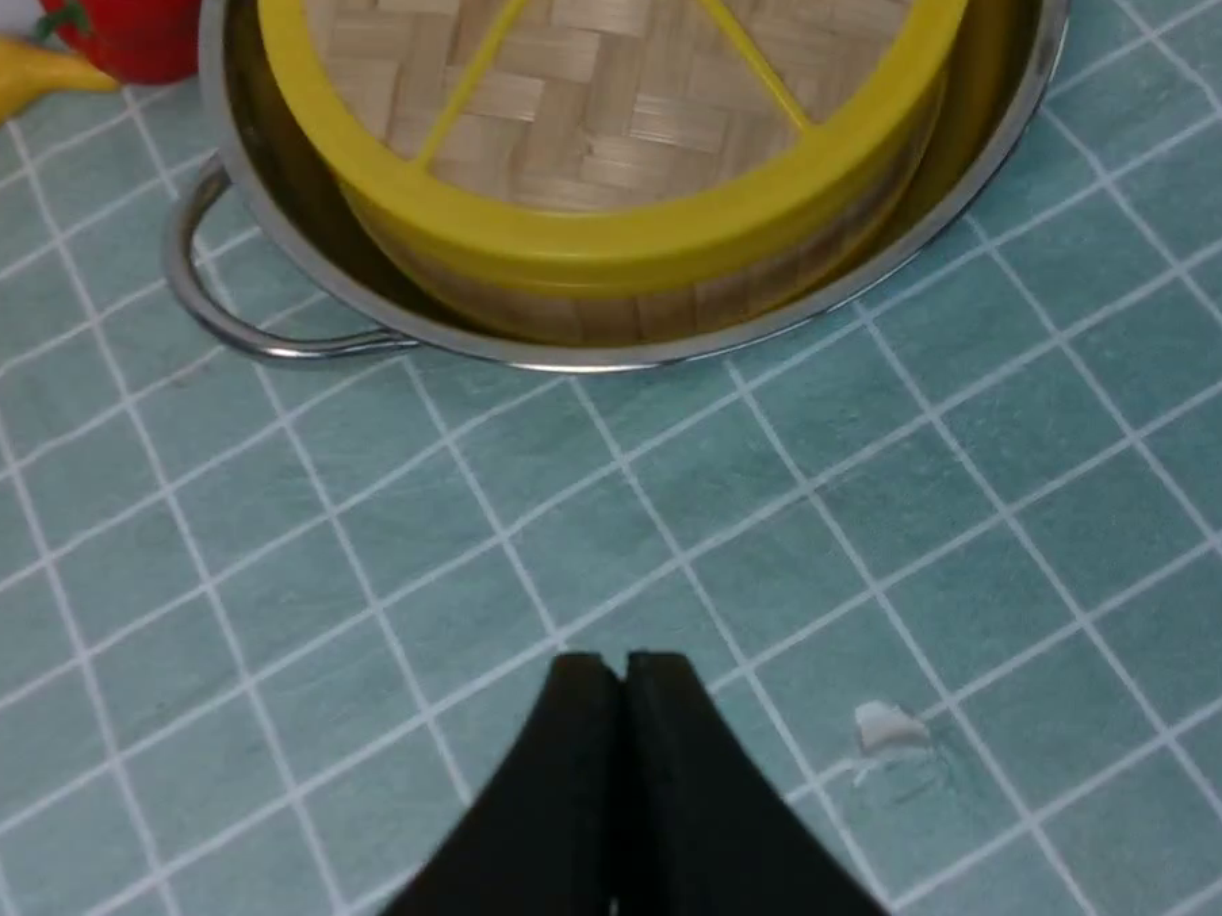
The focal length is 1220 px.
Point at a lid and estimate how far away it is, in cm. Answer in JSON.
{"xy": [646, 88], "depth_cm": 33.5}
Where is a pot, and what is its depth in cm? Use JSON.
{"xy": [267, 163], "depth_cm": 39.0}
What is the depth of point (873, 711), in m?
0.359
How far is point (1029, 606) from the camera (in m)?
0.357
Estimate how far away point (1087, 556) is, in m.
0.360
